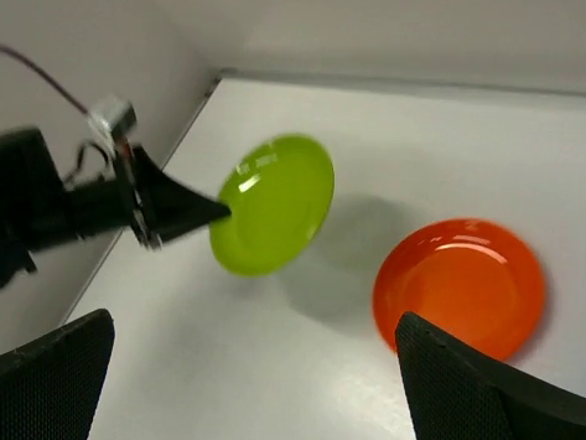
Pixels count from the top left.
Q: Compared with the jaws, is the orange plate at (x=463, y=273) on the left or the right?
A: right
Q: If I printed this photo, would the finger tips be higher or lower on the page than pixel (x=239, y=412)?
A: higher
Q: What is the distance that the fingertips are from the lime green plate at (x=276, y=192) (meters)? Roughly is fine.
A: 0.36
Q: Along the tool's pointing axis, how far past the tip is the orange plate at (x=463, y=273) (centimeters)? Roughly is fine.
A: 20
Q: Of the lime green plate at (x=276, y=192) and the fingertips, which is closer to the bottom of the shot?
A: the fingertips
